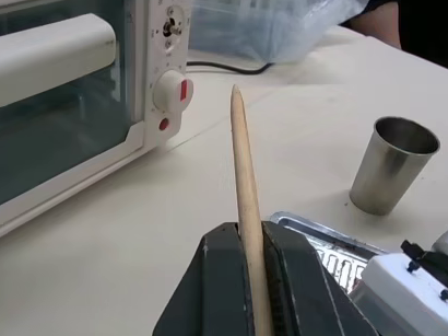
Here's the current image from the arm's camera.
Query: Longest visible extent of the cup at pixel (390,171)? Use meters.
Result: 0.100 m.
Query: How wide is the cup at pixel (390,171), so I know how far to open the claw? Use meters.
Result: 0.051 m.
